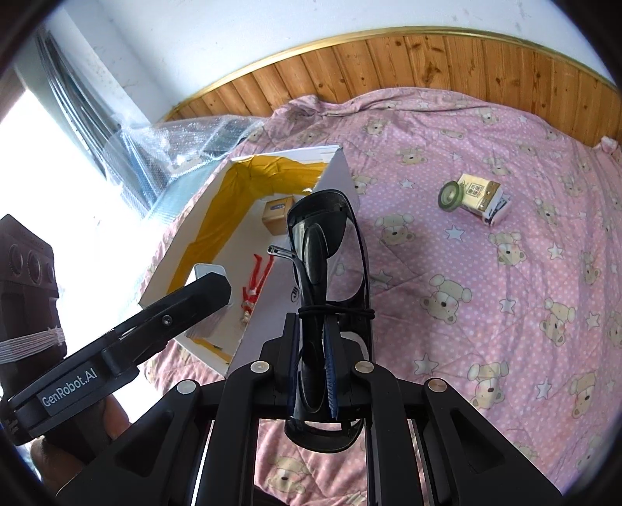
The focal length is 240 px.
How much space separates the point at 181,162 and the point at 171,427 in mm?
975

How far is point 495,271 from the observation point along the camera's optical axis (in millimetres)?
245

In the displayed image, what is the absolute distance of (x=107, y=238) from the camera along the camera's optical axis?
2.746 feet

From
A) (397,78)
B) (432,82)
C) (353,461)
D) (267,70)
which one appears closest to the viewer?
(353,461)

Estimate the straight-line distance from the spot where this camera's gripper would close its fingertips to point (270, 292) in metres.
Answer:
0.100

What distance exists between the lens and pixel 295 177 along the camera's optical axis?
0.393 meters

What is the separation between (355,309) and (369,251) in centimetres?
22.9

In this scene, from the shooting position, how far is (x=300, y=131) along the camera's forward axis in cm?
59.4

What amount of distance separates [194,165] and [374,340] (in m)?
0.861

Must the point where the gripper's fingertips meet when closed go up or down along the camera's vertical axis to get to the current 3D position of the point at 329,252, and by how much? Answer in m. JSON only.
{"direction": "up", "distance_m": 0.040}

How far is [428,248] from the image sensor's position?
30.6 cm

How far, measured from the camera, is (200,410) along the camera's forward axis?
61mm

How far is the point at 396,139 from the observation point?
0.447 meters

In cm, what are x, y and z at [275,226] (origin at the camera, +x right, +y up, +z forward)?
(-5.3, 5.3, 39.8)

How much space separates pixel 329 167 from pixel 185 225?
24.7cm

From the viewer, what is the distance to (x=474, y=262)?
26.6cm

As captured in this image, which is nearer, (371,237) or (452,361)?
(452,361)

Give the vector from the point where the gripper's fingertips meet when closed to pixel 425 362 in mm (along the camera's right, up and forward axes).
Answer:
(133, -82, 102)

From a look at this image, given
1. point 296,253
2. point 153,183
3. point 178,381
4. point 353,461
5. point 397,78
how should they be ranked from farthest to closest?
point 153,183, point 397,78, point 178,381, point 353,461, point 296,253

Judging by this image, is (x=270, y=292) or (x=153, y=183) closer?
(x=270, y=292)

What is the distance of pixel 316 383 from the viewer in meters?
0.100

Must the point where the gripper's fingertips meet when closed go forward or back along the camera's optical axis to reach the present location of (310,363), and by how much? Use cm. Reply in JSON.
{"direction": "back", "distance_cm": 2.4}

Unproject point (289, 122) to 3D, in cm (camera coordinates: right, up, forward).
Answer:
(-5.0, 37.5, 59.1)

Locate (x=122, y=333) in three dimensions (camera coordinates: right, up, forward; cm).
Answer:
(-7.4, -3.0, 7.1)

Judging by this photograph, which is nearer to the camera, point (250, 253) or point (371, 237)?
point (371, 237)

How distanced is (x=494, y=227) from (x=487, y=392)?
0.232m

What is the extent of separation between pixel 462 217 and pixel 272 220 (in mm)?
302
